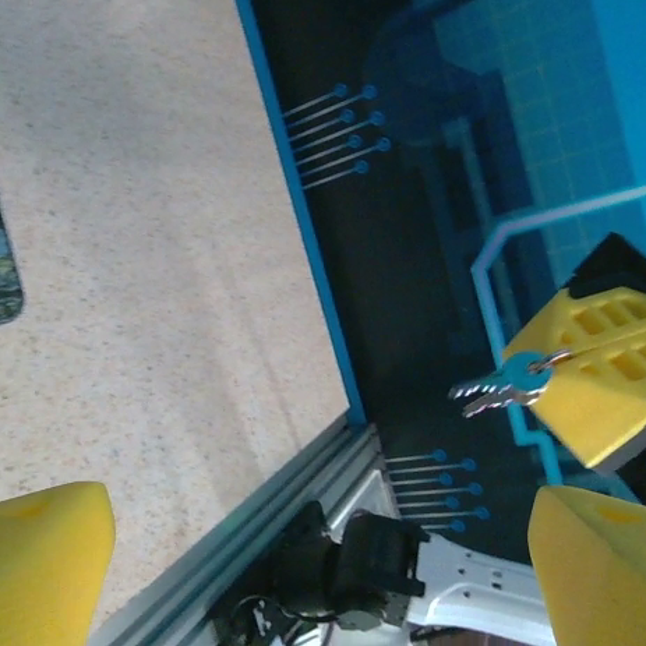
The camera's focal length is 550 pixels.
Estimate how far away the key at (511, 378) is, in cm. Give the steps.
Physical size ≈ 1.4 cm
Edges: (504, 364), (525, 405)
Apparent size = √((525 − 504)² + (405 − 364)²) = 46 px
Distance from the camera = focal length × physical size ÷ apparent size = 550 × 1.4 ÷ 46 = 16.7 cm
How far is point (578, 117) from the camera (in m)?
0.638
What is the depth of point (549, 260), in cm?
67.8
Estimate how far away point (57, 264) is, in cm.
39.9
